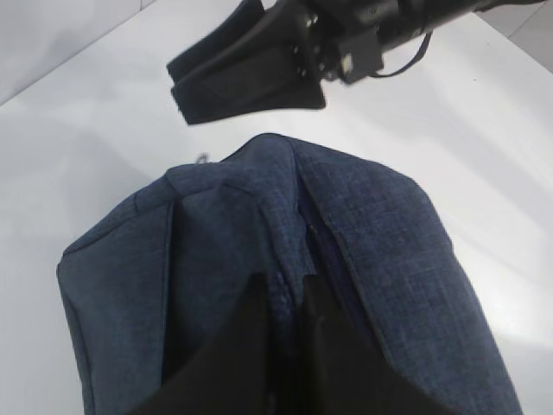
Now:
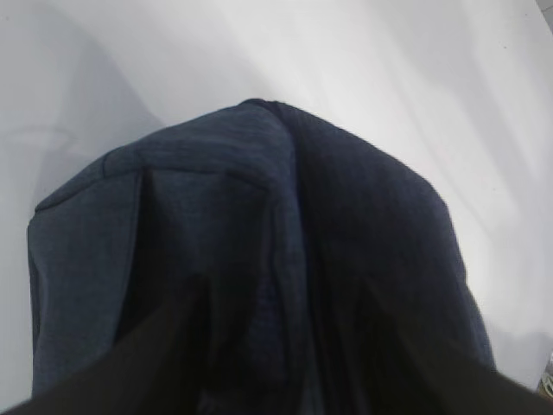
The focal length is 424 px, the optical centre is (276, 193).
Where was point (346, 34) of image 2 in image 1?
[322, 127]
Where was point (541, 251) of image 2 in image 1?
out of view
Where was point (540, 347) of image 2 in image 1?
out of view
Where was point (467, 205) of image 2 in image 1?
[492, 240]
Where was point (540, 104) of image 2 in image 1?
[541, 120]
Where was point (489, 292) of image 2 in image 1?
[546, 322]
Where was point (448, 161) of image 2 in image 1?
[457, 205]
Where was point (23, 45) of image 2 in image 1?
[61, 229]
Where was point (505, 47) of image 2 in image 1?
[484, 82]
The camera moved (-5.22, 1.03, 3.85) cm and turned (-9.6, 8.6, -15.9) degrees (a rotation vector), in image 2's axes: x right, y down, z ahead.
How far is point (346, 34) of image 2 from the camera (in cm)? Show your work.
Match in image 1: (322, 127)
Lens distortion: small
With the camera's turn undone = (322, 127) rotated by (9.6, -8.6, 15.9) degrees = (286, 60)
Disparity in x = 286 - 346 = -60 px
Pixels from centre = 286 - 276 = 10 px
Depth = (focal length · move right - pixels from centre · move ahead) / disparity = (424 · (-5.22) - 10 · 3.85) / (-60) = (-2213.28 - 38.5) / (-60) = -2251.78 / (-60) = 37.5 cm
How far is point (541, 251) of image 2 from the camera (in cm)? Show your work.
Match in image 1: out of view, so can't triangulate
Depth by eye ≈ 49.7 cm
